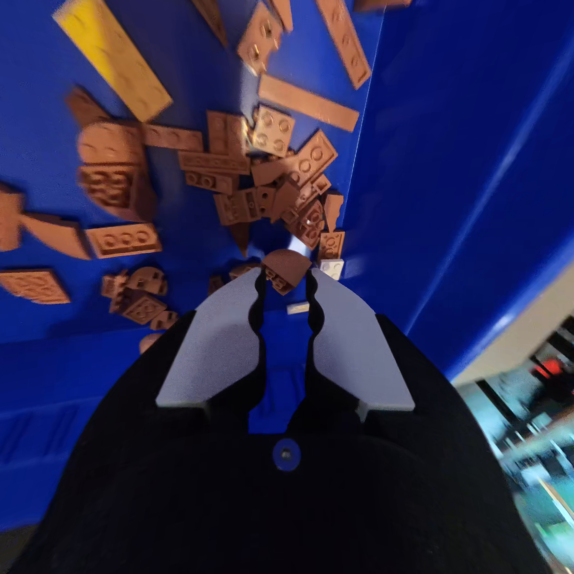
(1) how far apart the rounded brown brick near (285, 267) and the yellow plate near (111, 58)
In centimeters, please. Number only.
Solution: 10.7
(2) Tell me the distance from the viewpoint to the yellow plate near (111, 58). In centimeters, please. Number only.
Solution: 8.7
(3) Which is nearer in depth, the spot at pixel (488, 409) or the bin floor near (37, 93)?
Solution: bin floor near (37, 93)
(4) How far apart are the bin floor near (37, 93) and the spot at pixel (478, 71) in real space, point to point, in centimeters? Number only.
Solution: 15.1
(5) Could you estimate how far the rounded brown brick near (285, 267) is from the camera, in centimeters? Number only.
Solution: 13.7
